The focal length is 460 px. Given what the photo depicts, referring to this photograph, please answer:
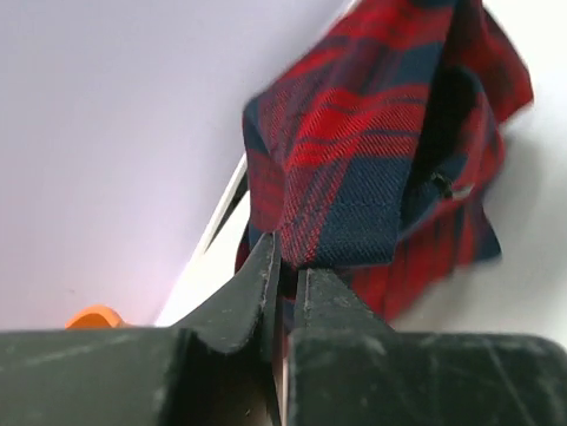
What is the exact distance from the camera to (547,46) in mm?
480

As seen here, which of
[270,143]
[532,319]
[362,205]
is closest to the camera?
[362,205]

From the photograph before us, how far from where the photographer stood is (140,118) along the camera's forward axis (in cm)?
62.7

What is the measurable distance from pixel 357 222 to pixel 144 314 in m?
0.680

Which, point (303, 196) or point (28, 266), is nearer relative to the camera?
point (303, 196)

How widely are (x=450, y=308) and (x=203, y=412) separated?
43.1cm

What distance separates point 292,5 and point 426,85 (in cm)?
58.8

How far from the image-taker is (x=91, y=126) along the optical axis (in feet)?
1.950

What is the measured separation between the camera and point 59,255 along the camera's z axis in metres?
0.637

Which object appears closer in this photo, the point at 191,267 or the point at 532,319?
the point at 532,319

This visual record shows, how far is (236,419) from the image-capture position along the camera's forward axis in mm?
60

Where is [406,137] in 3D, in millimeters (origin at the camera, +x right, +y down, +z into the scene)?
(42, -26, 153)

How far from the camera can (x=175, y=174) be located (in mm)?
692

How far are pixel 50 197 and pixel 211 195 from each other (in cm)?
23.1

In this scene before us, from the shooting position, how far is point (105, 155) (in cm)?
61.9

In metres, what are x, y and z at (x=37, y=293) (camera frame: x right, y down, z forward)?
(-0.329, 0.107, 0.640)

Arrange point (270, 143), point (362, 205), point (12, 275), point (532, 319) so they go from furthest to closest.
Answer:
point (12, 275) → point (532, 319) → point (270, 143) → point (362, 205)

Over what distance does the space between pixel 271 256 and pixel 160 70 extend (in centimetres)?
55.8

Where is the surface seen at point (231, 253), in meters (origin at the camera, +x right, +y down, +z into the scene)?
(-0.074, 0.057, 0.676)

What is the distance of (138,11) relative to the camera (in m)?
0.568

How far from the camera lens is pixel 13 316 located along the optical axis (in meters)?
0.635

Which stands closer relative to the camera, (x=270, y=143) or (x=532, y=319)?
(x=270, y=143)

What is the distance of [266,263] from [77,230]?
0.590m
